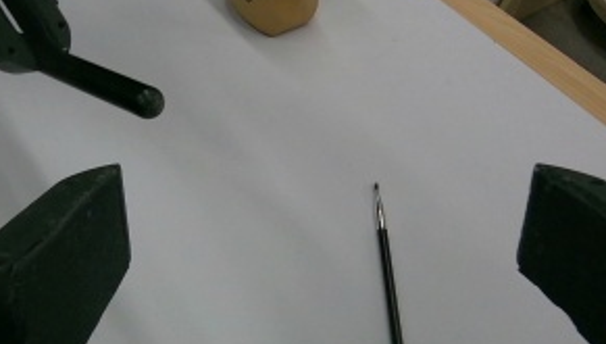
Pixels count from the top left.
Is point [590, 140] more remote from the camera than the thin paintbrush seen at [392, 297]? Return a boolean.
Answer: true
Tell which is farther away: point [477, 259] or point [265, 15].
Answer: point [265, 15]
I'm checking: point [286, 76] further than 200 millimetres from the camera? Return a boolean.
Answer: true
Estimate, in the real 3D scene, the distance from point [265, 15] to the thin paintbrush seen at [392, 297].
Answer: ~238 millimetres
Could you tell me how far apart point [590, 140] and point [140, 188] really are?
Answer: ~361 millimetres
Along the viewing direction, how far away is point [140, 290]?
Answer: ~241 millimetres
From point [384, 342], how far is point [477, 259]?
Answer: ~89 millimetres
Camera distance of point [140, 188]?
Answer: ~276 millimetres
